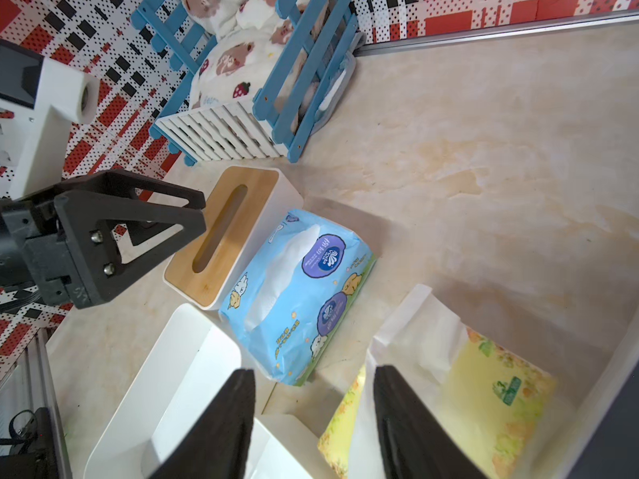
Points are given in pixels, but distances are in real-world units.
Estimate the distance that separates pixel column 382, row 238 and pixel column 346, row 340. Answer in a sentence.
The real-world distance between pixel column 382, row 238 and pixel column 346, row 340 is approximately 10.5 cm.
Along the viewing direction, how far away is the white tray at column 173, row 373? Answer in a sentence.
Measured from the camera, the white tray at column 173, row 373 is 31.8 cm away.
